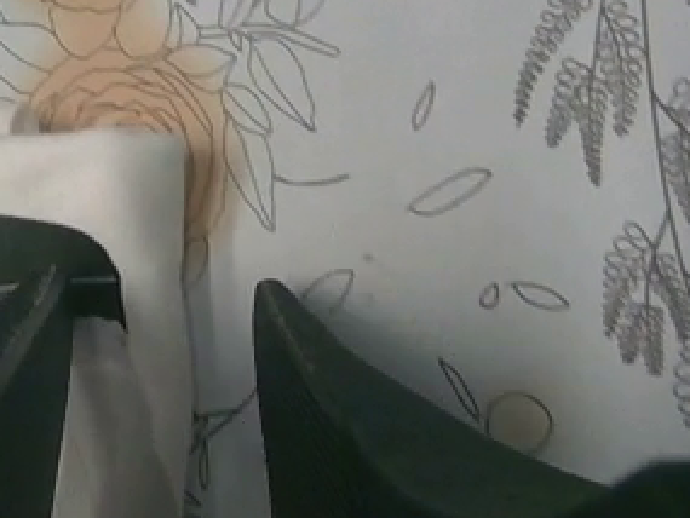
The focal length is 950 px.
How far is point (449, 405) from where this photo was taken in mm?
148

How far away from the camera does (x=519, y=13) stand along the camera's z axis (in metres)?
0.145

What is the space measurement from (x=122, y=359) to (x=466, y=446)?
0.074 meters

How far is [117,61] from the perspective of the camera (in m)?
0.161

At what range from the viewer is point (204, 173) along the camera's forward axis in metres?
0.157

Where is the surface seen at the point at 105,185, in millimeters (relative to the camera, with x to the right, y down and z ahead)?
(-36, -11, 141)

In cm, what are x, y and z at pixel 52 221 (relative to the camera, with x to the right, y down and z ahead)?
(-4.5, -0.6, 14.2)

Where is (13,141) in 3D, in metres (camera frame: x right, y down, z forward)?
(-0.052, -0.018, 0.144)

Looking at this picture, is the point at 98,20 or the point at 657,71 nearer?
the point at 657,71

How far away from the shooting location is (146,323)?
146 mm

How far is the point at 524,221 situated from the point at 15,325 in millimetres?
75

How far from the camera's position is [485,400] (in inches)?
5.79

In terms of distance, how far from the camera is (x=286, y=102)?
6.04 inches

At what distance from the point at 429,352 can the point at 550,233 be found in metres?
0.025

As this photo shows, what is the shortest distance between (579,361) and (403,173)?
0.121ft

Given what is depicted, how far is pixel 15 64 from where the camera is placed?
0.166 meters

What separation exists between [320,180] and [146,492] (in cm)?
5.6

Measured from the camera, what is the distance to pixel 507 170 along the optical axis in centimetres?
14.6

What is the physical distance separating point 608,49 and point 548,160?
18mm
